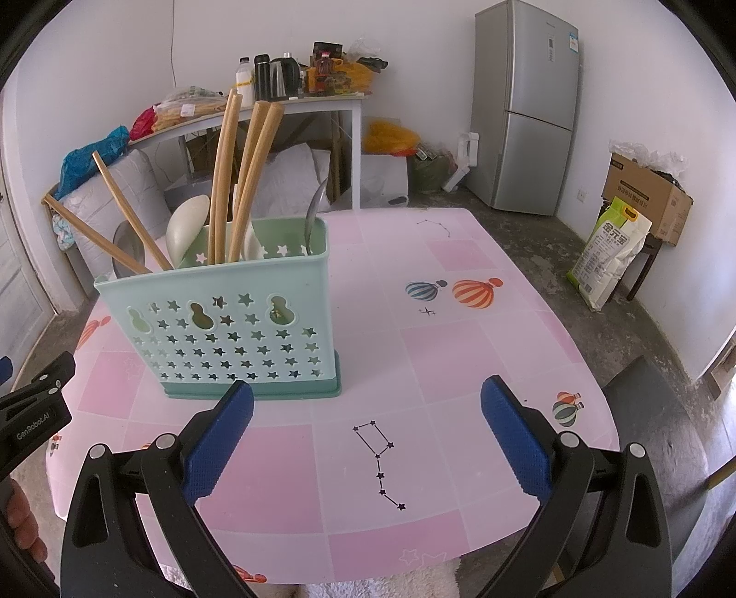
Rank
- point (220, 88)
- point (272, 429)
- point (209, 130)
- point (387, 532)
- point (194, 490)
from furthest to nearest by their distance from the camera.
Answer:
point (220, 88) > point (209, 130) > point (272, 429) > point (387, 532) > point (194, 490)

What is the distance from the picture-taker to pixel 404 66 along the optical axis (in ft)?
5.219

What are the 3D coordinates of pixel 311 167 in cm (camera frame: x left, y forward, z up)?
(31.9, 146.8, 74.6)

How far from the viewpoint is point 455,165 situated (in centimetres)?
197.1

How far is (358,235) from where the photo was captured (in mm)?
472

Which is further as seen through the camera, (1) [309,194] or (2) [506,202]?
(2) [506,202]

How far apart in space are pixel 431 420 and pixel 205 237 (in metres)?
0.243

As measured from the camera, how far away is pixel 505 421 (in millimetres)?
84

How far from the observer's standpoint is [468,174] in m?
2.068

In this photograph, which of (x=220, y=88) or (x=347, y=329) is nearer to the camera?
(x=347, y=329)

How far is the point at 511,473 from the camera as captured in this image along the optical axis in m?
0.177

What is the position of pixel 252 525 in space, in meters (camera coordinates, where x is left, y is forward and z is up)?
(0.084, 0.144, -0.165)

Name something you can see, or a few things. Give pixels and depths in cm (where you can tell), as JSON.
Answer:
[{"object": "wooden handles", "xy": [223, 178]}, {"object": "printed constellation", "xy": [379, 465], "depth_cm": 19.2}, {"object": "metal spoon", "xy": [310, 215]}, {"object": "caddy", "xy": [221, 322], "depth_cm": 17.5}]

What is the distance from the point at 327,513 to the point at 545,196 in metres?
2.239

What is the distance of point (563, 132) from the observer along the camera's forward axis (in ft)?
4.478

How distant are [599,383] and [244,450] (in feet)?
3.693

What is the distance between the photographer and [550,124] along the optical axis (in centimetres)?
134.1

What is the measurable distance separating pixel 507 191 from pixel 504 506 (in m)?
1.977
